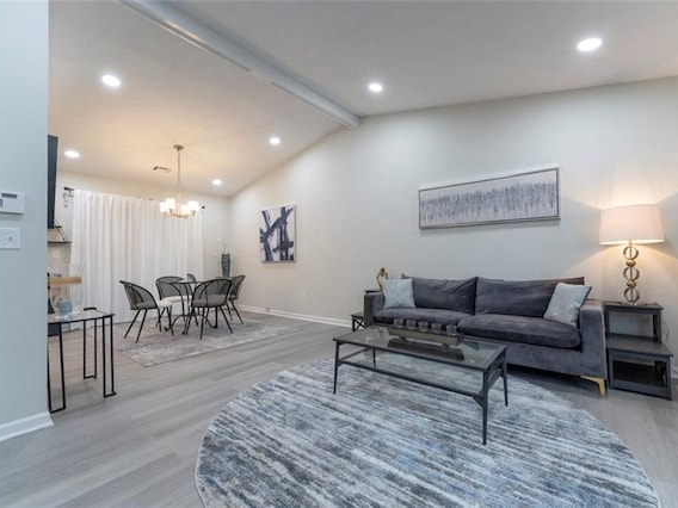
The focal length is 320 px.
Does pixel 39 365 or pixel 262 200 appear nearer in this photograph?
pixel 39 365

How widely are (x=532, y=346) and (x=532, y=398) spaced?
509 mm

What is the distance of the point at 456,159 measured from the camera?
4.03 m

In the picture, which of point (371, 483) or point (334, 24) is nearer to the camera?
point (371, 483)

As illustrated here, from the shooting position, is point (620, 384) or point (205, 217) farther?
point (205, 217)

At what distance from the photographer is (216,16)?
2757 millimetres

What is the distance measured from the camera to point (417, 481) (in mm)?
1504

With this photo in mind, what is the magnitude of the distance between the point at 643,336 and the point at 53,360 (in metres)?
5.86

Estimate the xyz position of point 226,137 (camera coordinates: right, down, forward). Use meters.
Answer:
(-1.70, -1.77, 4.92)

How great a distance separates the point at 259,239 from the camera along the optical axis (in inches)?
260

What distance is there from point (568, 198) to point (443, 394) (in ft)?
8.12

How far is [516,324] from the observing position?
281 centimetres

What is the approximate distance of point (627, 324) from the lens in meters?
2.93

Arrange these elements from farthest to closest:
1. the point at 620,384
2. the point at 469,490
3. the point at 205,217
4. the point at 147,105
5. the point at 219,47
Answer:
the point at 205,217
the point at 147,105
the point at 219,47
the point at 620,384
the point at 469,490

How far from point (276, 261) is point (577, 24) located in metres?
5.26

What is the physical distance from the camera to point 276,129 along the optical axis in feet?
15.9

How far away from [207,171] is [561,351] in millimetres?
5992

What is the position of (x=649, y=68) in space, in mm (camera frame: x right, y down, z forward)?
(2744, -1637, 2710)

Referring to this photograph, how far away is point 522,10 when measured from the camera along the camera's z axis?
2.23 metres

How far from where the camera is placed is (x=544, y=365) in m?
2.64

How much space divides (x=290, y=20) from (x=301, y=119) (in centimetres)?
199

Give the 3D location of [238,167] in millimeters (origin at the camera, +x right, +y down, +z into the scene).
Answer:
(-1873, -1620, 6050)

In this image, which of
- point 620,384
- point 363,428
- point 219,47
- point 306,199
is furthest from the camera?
point 306,199
